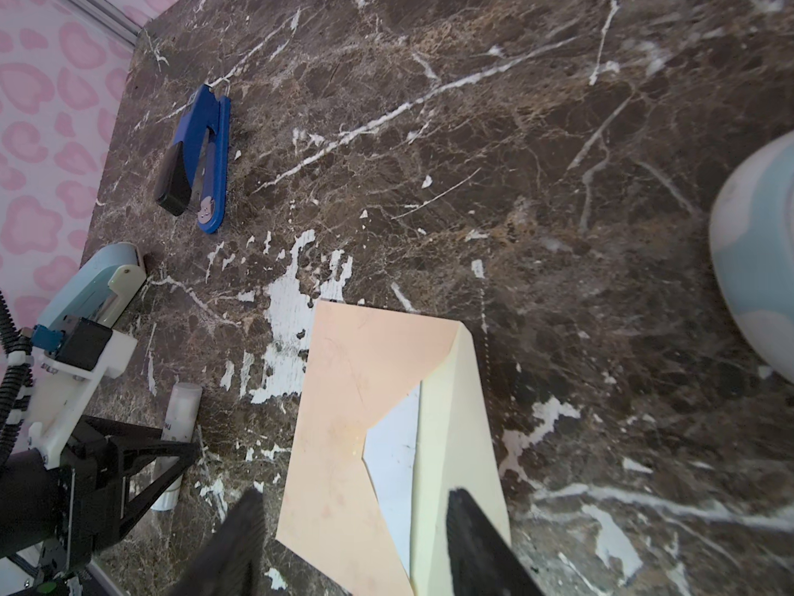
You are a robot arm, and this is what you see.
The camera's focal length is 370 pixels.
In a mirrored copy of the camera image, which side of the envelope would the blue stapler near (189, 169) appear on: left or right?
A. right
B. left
A.
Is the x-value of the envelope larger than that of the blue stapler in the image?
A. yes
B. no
A.
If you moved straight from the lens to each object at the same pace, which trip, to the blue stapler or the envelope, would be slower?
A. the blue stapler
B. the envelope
A.
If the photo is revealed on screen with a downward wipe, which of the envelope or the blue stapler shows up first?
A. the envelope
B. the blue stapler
B.
